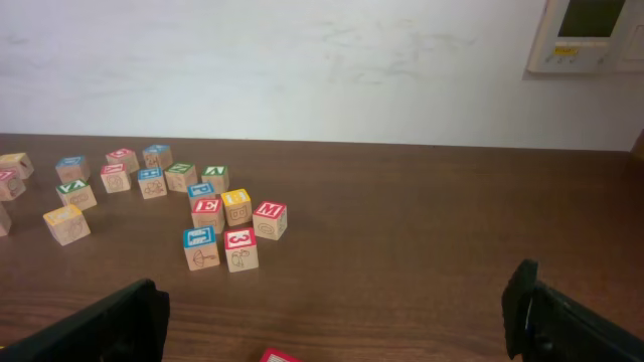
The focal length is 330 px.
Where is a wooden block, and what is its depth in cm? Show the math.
Pixel: (65, 221)
Endpoints: (59, 209), (75, 240)
Size in the image = √((75 − 59)² + (240 − 209)²) = 35 px
Real size ≈ 3.9 cm
Distance from the camera = focal length × real size ÷ size in the image = 330 × 3.9 ÷ 35 = 36.8 cm
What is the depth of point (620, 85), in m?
0.570
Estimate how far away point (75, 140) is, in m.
0.625
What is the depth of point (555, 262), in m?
0.355
